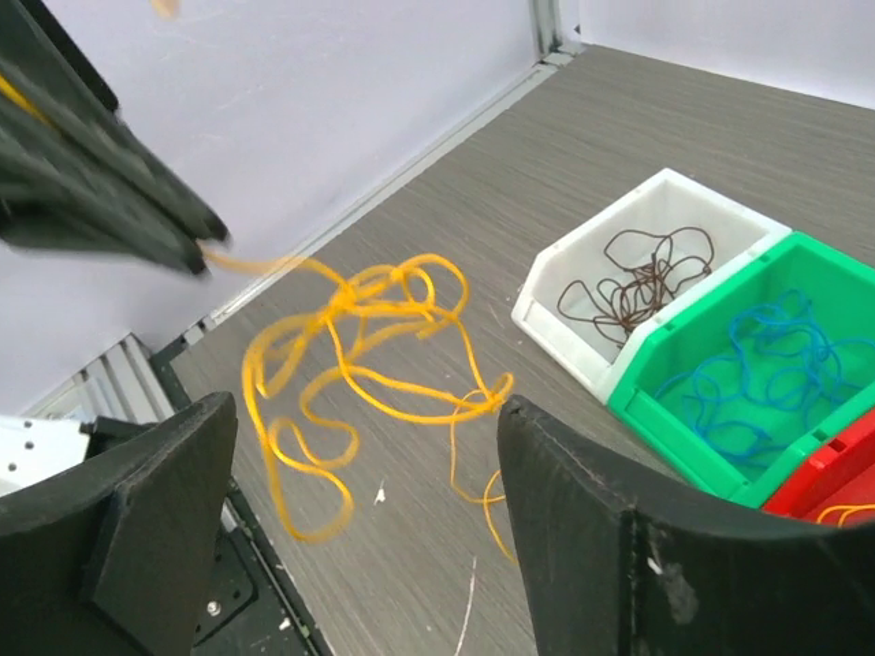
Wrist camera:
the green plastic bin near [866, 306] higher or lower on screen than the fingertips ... higher
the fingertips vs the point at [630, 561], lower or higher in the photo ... higher
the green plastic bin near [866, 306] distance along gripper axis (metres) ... 0.190
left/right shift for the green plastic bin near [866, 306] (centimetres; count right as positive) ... 34.2
